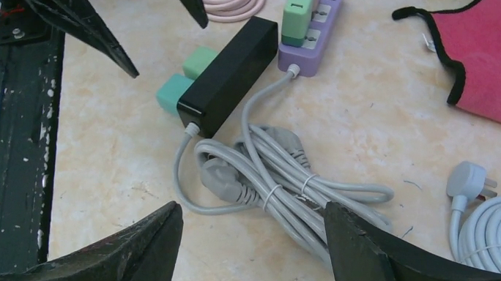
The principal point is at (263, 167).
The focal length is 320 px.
Find the teal plug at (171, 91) in the camera frame (x right, y down, z forward) and report its coordinates in inches. (-4.0, -3.3, 13.8)
If the gripper had to move its fingertip point to the black strip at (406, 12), what x, y, z displacement in inches along the camera axes (x right, y down, z forward) would that be? (7.8, -9.2, 11.0)
